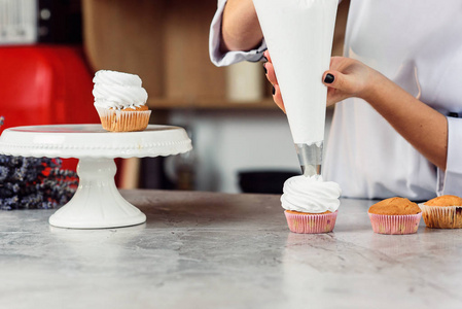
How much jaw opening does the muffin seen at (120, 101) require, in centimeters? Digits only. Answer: 6.4
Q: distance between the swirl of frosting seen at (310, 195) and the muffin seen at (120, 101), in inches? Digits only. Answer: 10.5
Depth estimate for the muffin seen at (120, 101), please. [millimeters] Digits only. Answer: 1235
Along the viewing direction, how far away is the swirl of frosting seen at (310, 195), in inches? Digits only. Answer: 45.3
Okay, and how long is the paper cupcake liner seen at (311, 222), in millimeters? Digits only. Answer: 55
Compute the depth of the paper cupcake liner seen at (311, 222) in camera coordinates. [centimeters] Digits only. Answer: 116.3
